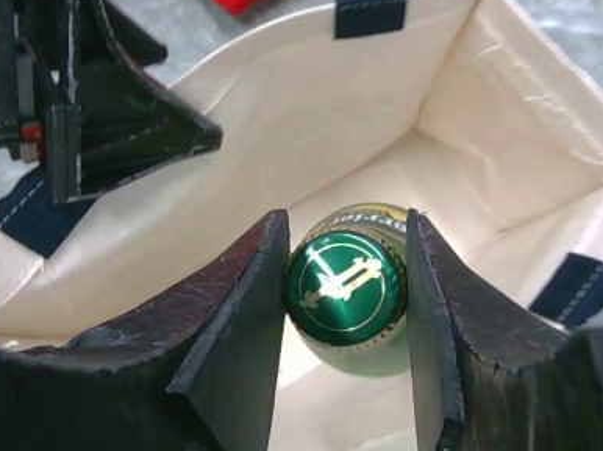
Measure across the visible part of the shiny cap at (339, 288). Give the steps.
Physical size ≈ 1.8 cm
Endpoints: (288, 288), (405, 288)
Apparent size = 405 - 288 = 117 px
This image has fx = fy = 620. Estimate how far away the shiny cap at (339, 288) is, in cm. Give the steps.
Depth = focal length · physical size / apparent size = 620 · 1.8 / 117 = 9.5 cm
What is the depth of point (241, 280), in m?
0.096
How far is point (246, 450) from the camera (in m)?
0.057
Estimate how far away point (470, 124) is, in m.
0.465
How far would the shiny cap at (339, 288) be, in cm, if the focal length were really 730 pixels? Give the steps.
Depth = focal length · physical size / apparent size = 730 · 1.8 / 117 = 11.2 cm
